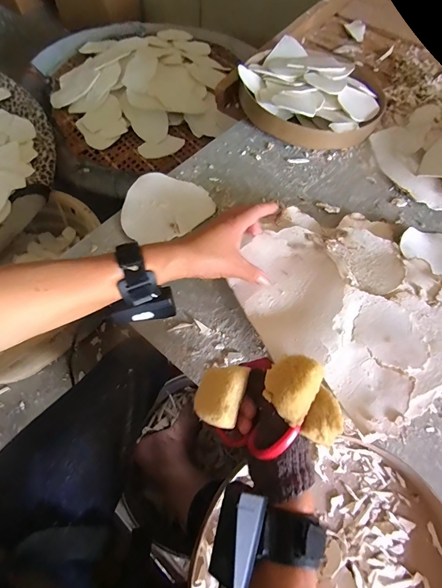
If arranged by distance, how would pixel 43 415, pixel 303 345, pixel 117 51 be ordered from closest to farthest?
pixel 303 345 < pixel 43 415 < pixel 117 51

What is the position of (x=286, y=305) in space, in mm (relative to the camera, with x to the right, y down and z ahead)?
(76, 13, 371)

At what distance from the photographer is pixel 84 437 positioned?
42.2 centimetres

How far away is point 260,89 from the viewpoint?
0.646 metres

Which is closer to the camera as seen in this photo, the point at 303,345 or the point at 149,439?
the point at 303,345

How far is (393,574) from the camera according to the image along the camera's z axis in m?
0.349

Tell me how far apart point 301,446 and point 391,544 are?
0.208 m

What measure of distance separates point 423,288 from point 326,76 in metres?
0.489

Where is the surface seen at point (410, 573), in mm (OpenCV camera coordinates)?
(212, 314, 355)

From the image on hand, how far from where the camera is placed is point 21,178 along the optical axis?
2.836 ft

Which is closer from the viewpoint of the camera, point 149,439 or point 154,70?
point 149,439

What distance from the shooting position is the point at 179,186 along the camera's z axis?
0.547 m

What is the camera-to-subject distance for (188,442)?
25.83 inches

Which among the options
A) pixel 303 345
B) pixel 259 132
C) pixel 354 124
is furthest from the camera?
pixel 259 132

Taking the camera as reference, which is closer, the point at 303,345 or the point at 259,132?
the point at 303,345

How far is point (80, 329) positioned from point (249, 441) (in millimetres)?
824

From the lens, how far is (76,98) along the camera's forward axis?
3.337 ft

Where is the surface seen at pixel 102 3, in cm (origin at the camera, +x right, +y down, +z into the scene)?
(-53.9, -131.8, 143.7)

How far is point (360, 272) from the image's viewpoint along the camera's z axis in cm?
42.4

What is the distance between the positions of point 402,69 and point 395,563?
94.6 cm

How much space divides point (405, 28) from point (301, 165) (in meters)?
0.712

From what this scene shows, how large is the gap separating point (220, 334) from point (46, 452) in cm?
27.0

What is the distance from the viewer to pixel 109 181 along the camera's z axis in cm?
94.6
